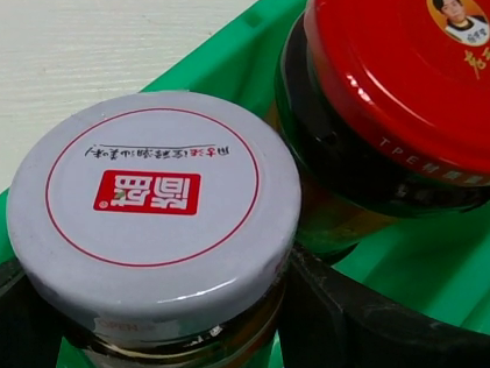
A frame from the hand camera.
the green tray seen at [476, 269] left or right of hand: right
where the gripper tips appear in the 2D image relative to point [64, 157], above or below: below
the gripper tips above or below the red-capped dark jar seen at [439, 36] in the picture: below
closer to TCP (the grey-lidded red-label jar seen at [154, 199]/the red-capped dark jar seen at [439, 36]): grey-lidded red-label jar
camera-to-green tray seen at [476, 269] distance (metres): 0.14
